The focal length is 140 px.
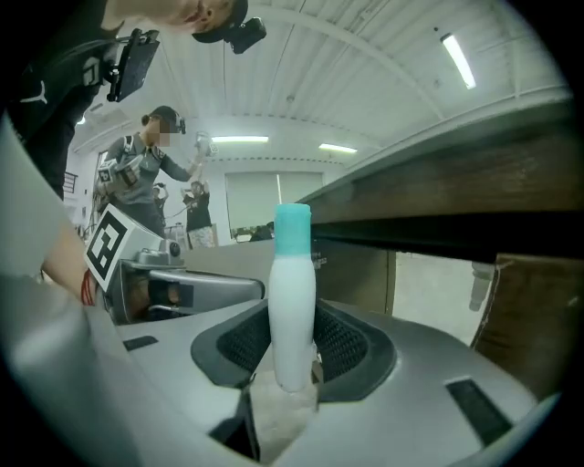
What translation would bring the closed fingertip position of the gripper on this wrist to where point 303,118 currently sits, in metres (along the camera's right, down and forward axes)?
(0.210, -2.441, 2.248)

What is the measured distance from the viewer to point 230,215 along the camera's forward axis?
405.5cm

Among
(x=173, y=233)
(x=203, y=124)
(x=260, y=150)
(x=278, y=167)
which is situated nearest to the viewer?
(x=203, y=124)

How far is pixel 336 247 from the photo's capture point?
423 millimetres

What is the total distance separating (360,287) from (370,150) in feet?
15.86

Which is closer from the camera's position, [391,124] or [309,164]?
[391,124]

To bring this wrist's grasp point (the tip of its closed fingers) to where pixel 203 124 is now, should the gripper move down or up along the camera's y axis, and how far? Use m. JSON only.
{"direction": "up", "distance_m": 2.164}

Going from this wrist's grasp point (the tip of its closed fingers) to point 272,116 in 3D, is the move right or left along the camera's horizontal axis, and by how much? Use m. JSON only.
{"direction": "left", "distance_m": 0.409}

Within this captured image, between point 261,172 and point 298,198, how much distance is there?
60.52 inches

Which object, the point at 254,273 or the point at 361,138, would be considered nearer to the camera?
the point at 254,273

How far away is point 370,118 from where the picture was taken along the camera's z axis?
2.28m

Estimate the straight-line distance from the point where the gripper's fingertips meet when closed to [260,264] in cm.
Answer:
24.4

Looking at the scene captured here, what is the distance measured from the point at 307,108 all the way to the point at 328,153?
2245 mm

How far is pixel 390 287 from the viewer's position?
0.53m

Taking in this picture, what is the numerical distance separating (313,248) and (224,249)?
0.795 ft

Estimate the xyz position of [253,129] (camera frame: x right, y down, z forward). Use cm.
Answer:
(-84.4, -216.7, 242.2)

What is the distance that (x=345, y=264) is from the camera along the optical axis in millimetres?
438

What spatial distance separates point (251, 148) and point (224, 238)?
8.987ft

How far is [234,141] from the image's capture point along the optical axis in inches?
112.74

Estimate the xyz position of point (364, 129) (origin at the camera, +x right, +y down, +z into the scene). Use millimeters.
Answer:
(1778, -2596, 2743)

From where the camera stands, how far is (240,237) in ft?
12.06

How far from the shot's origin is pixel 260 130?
8.086 ft

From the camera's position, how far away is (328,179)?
16.182 ft

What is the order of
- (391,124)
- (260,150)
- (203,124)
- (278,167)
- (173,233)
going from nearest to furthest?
(203,124) < (391,124) < (173,233) < (260,150) < (278,167)

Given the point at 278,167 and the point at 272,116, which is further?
the point at 278,167

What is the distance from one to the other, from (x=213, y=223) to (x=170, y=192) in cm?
150.2

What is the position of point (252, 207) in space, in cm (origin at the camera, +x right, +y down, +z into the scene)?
(-132.1, -83.0, 426.2)
